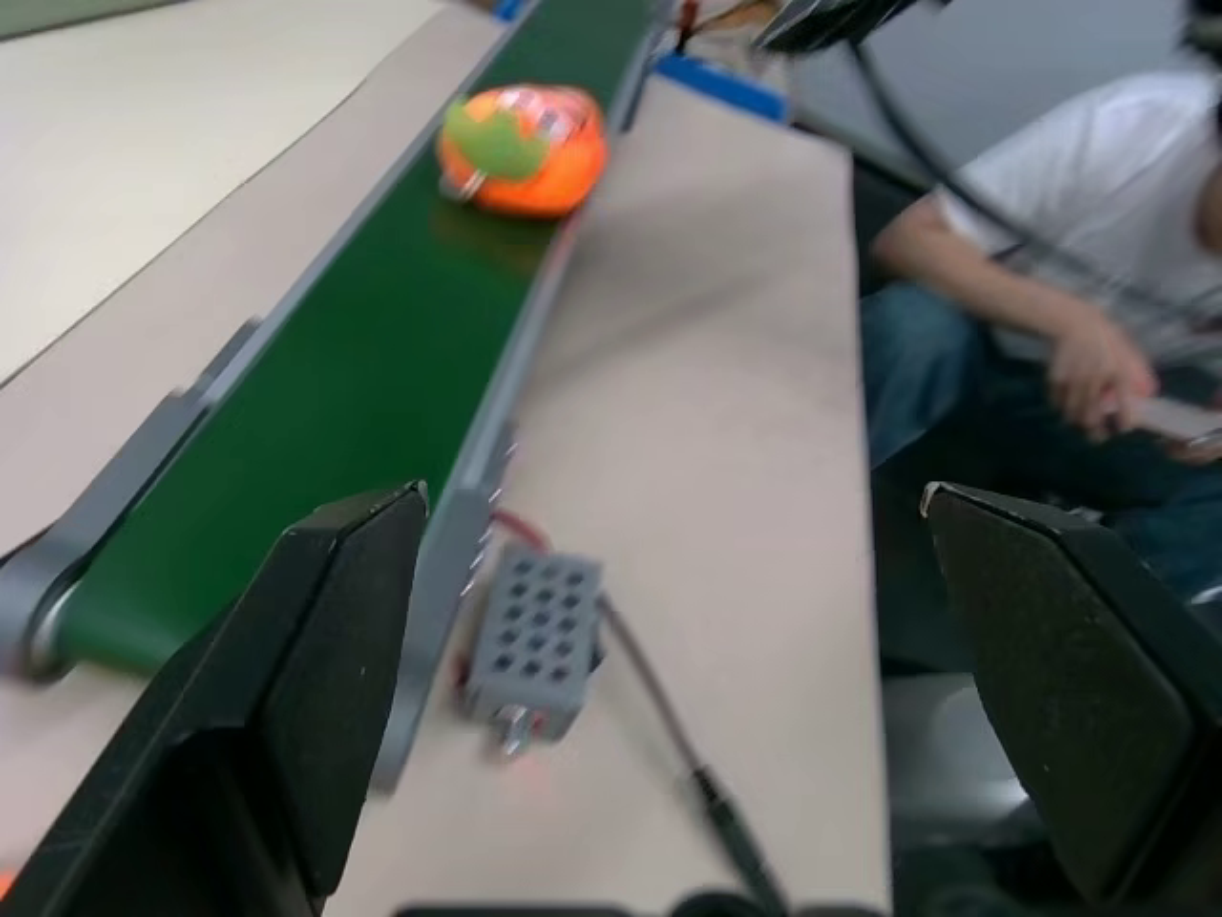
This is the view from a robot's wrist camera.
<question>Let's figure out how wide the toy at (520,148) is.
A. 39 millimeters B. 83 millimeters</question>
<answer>B.</answer>
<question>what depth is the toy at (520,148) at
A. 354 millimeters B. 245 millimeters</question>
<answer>A.</answer>
